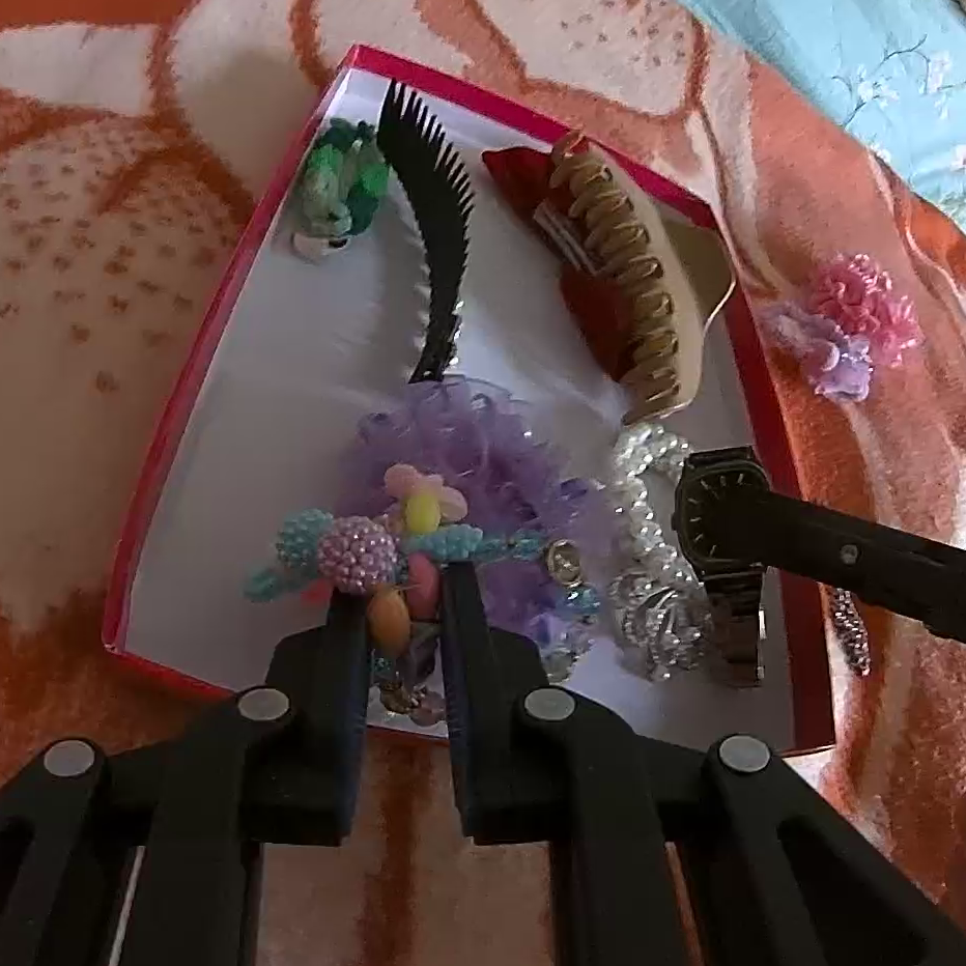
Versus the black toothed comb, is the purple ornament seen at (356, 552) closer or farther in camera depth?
closer
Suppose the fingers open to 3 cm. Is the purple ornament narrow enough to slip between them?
yes
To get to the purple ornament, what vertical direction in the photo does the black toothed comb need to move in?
down
